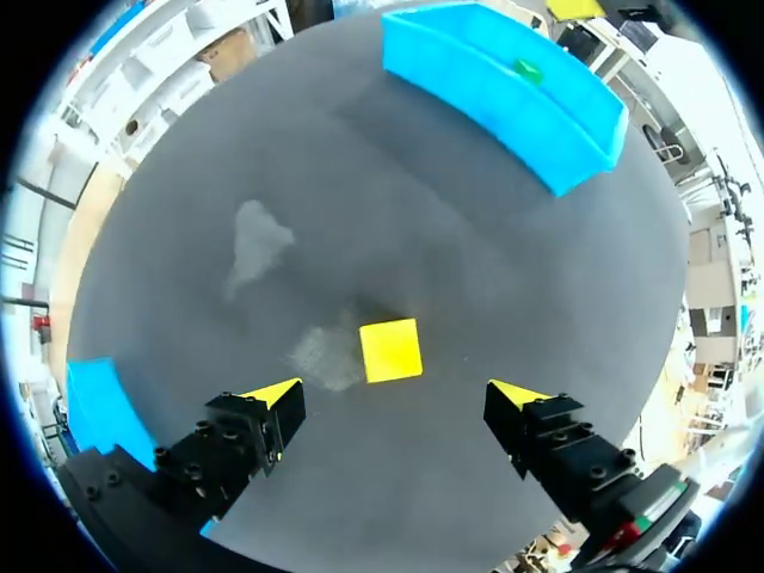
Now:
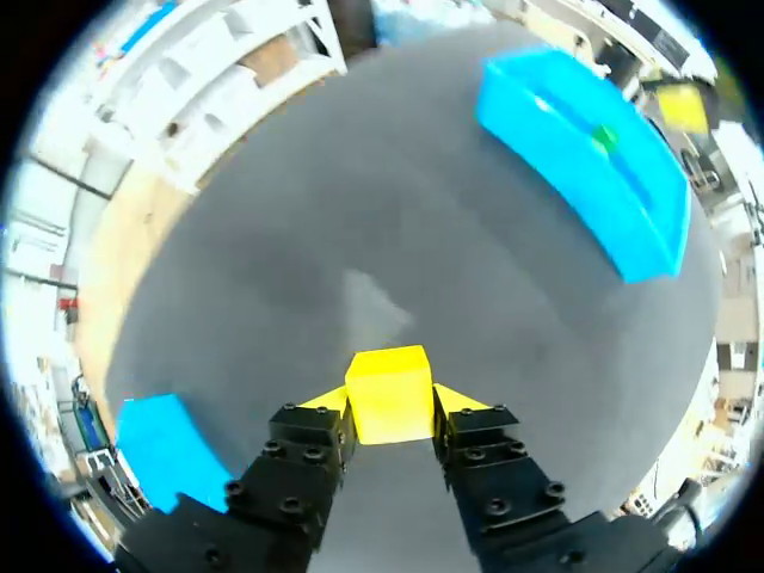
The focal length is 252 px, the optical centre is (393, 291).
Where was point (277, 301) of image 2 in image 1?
[187, 243]
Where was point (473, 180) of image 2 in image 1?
[372, 113]
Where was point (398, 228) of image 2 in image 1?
[293, 160]
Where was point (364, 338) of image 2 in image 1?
[256, 265]
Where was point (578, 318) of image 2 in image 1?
[502, 237]
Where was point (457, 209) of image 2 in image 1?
[353, 137]
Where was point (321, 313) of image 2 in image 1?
[221, 246]
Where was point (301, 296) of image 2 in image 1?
[206, 234]
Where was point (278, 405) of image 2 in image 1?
[186, 350]
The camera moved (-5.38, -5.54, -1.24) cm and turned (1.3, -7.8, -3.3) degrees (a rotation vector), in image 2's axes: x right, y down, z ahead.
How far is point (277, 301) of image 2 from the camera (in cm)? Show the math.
Match in image 1: (187, 243)
Lens distortion: too large to triangulate
Estimated depth ≈ 19.5 cm
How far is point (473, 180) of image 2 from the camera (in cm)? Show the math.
Match in image 1: (372, 113)
Lens distortion: too large to triangulate
Estimated depth ≈ 19.6 cm
